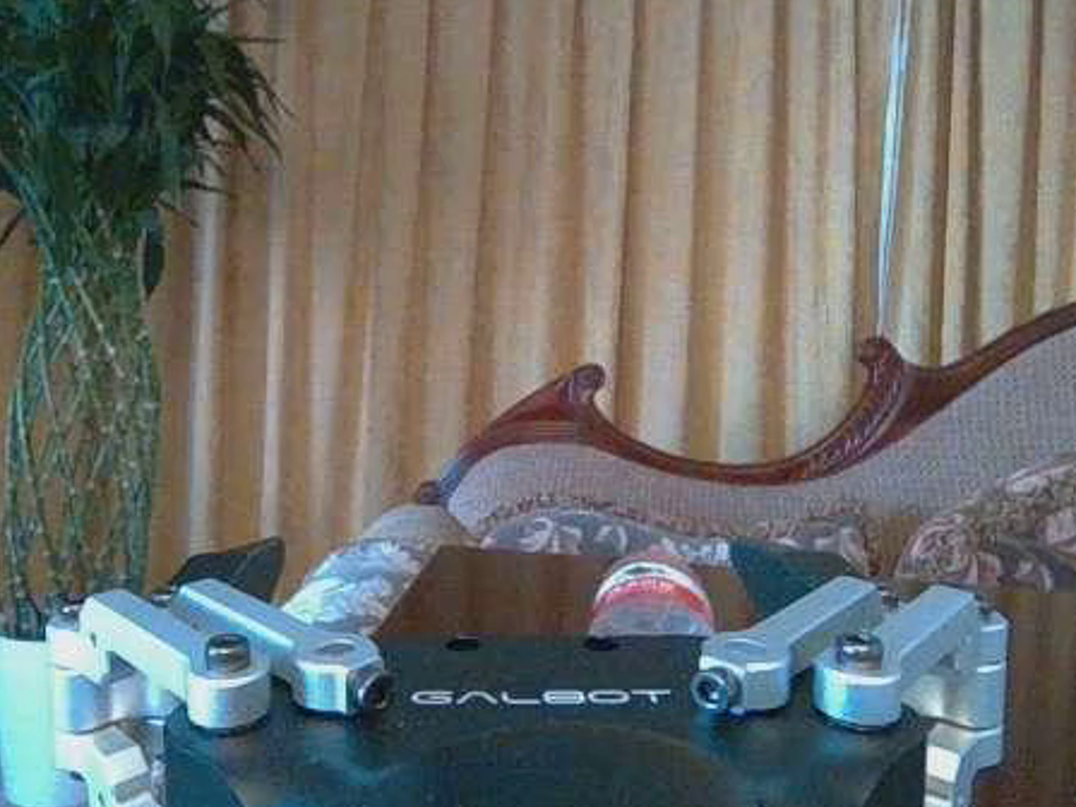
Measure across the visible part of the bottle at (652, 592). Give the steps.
Actual span ≈ 5.5 cm
Opposite edges: (596, 592), (704, 592)
Apparent span = 704 − 596 = 108 px
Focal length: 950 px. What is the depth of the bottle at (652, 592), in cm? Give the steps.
Depth = focal length × actual span / apparent span = 950 × 5.5 / 108 = 48.4 cm
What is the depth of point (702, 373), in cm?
240.4
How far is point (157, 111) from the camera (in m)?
1.80
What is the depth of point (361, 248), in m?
2.51
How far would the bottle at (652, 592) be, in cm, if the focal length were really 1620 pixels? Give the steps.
Depth = focal length × actual span / apparent span = 1620 × 5.5 / 108 = 82.5 cm
